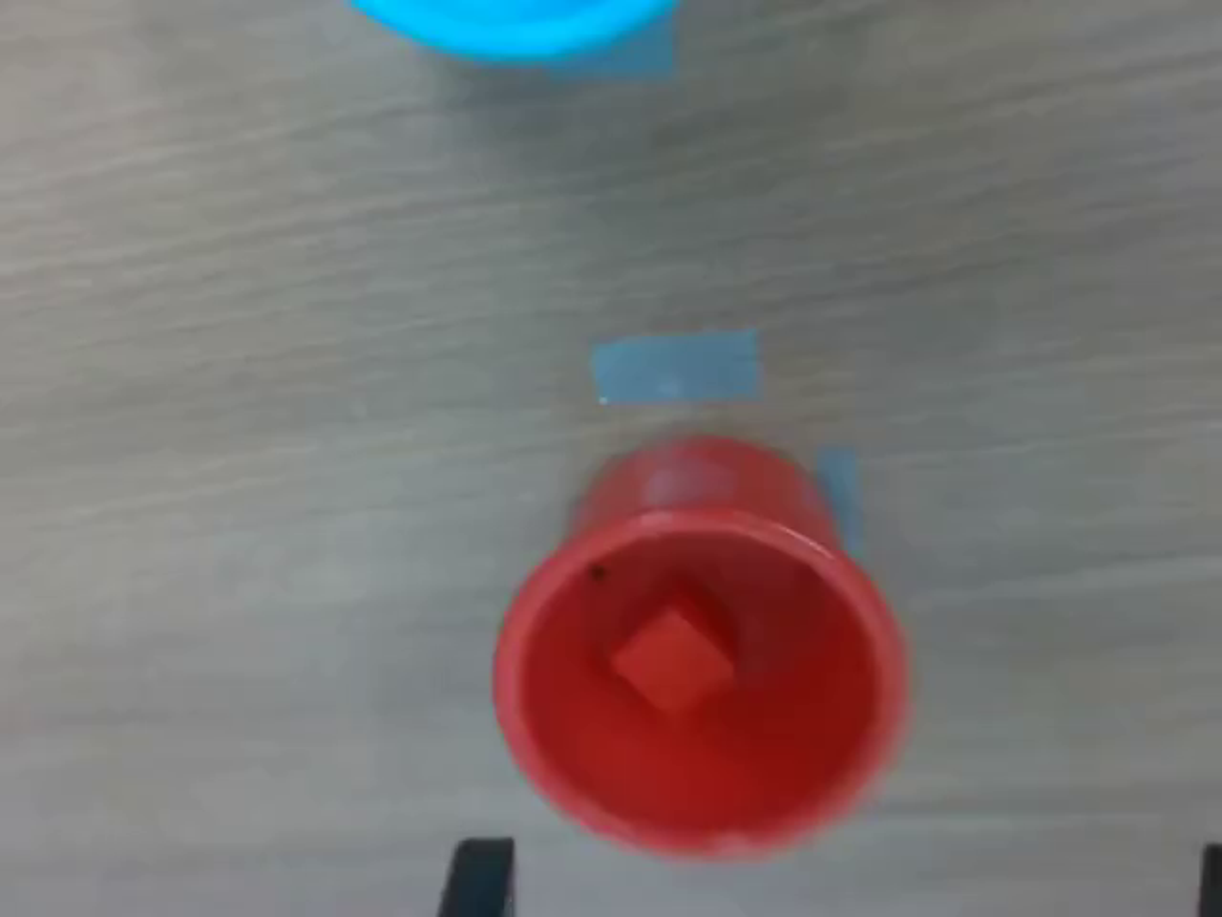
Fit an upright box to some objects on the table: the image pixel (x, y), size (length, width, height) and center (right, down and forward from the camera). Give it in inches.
1. red cup: [701, 667], [3.6, 3.5, 3.0], [0.9, 1.6, 11.7] in

